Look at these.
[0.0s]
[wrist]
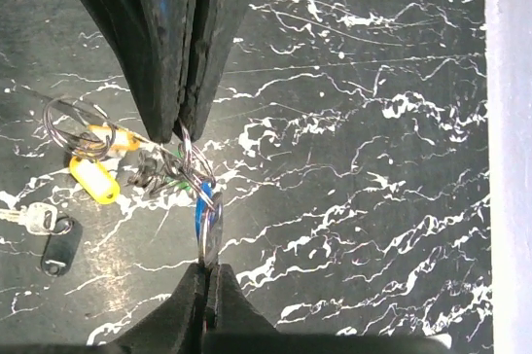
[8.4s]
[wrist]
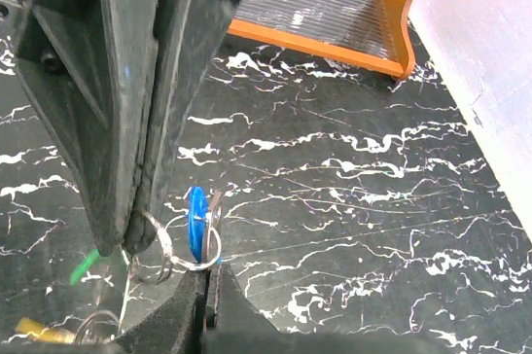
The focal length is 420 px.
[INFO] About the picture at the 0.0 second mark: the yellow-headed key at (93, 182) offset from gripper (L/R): left by 9.7 centimeters
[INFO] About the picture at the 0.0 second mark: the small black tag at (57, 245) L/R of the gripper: left
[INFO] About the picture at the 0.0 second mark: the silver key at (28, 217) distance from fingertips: 22.2 centimeters
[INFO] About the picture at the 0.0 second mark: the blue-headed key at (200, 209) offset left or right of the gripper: left by 0.2 centimeters
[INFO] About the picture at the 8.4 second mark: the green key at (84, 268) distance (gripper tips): 24.8 centimeters
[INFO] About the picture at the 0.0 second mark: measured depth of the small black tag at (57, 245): 32.7 centimeters
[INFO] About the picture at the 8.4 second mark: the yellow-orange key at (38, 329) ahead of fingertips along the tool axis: 6.9 centimeters
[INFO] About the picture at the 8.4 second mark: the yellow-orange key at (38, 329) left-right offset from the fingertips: left by 14.6 centimeters
